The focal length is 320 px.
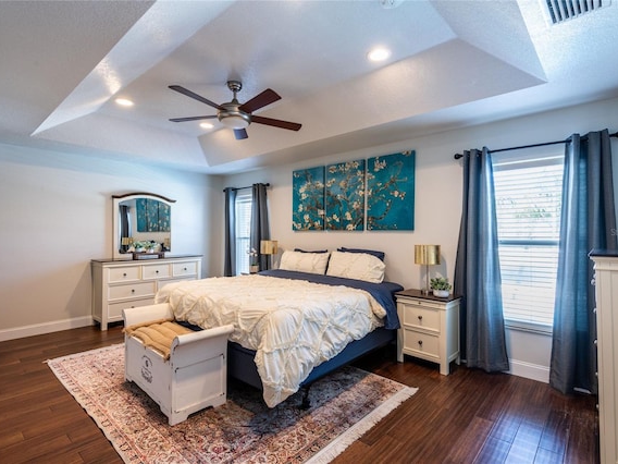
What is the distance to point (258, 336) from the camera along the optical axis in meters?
2.26

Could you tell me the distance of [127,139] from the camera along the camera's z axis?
4.29 m

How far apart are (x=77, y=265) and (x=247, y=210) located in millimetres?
2718

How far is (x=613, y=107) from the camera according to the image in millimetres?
2682

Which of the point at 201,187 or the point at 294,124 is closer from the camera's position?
the point at 294,124

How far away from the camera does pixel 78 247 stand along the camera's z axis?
4.49 metres

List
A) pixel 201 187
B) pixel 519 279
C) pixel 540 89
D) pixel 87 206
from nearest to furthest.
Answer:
pixel 540 89 → pixel 519 279 → pixel 87 206 → pixel 201 187

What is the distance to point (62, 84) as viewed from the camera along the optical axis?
7.84ft

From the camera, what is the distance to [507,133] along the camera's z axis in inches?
124

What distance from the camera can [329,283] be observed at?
347 cm

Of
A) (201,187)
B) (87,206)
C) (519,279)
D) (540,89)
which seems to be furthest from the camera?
(201,187)

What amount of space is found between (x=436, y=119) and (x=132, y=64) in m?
2.66

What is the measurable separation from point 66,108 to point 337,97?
2.60 meters

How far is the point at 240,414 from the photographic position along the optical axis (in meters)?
2.32

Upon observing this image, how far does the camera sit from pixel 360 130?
3.44 metres

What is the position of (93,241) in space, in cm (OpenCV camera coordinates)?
(-318, 13, 463)

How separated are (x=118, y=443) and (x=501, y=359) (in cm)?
321

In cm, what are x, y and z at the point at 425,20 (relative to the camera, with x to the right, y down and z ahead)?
(79, -144, 219)

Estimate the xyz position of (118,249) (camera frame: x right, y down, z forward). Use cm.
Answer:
(-292, 27, 481)

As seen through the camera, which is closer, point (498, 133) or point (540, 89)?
point (540, 89)

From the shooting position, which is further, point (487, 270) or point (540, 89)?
point (487, 270)

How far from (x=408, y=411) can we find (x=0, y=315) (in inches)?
189

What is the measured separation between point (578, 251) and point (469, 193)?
3.23 feet
